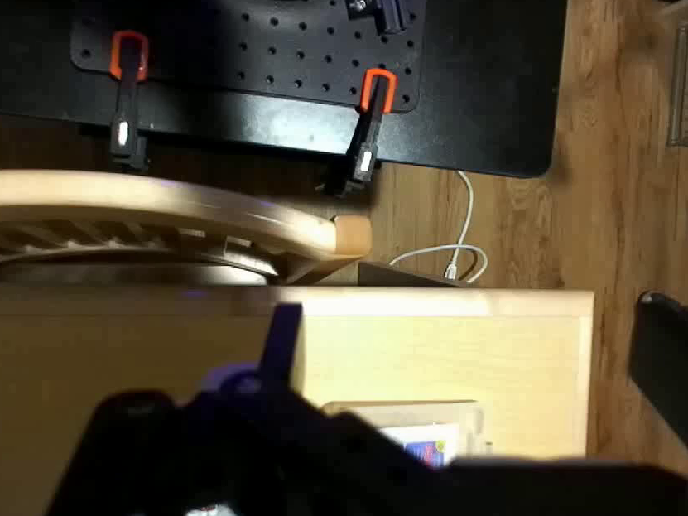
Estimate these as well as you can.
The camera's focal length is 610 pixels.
1. Give the 3D distance separating the point at [111, 346] and the point at [49, 270]. In mm, please.
219 millimeters.
2. What's the distance from my viewpoint to the point at [510, 168], in mm?
622 millimeters.
3. distance from camera to the point at [420, 454], in mm?
598 millimeters.
4. Is the point at [111, 346] nearer to the camera than the point at [637, 98], or the other way round?
The point at [111, 346].
5. How distant is the point at [510, 168] from the point at [637, 98], in mm?
1192 millimeters.
6. What's the distance to the point at [49, 270] from the camera position, in mm?
706 millimeters.
